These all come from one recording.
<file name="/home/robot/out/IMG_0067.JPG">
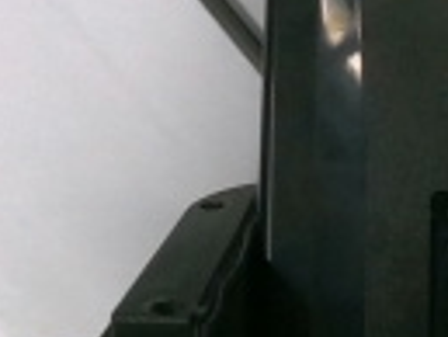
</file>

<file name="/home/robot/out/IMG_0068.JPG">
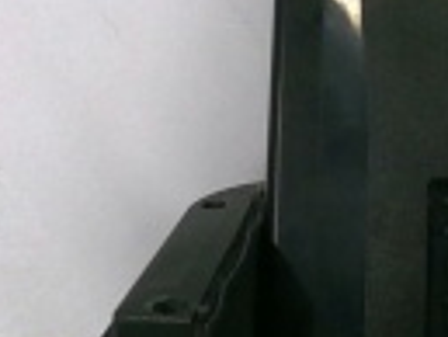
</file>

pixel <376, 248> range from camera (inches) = 3.0
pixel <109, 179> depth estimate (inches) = 4.9
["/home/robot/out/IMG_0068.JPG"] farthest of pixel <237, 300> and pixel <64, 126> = pixel <64, 126>
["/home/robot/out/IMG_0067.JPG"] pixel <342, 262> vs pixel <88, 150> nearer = pixel <342, 262>
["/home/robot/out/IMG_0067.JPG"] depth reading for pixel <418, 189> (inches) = 2.9
